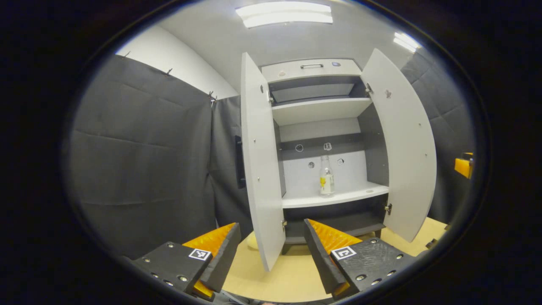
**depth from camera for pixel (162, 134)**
70.0 centimetres.

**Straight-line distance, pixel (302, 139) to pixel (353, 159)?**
34.4 centimetres.

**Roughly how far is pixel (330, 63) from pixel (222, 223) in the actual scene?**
147.5 centimetres.

